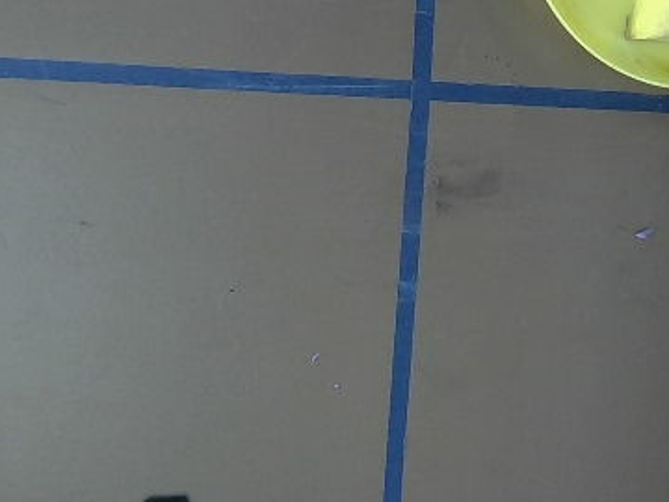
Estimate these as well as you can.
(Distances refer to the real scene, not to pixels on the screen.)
Q1. Give an estimate of the distance between the point at <196, 190> and the point at <201, 235>. Tell me briefly.
A1. Around 23 millimeters.

Q2. Give an estimate of the distance between the point at <82, 237> and the point at <341, 277>. Tell me briefly.
A2. Around 134 millimeters.

Q3. Give an estimate of the distance between the point at <632, 71> and the point at <519, 25>. Tell me briefly.
A3. Around 62 millimeters.

Q4. How far away from the viewer does the point at <632, 71> sit? Tell me briefly.
A4. It's 418 millimeters away.

Q5. Find the depth of the point at <519, 25>. Tell me briefly.
A5. Around 432 millimeters.

Q6. Tell me the distance from the camera to the point at <196, 190>. Tell me briefly.
A6. 445 millimeters, roughly.

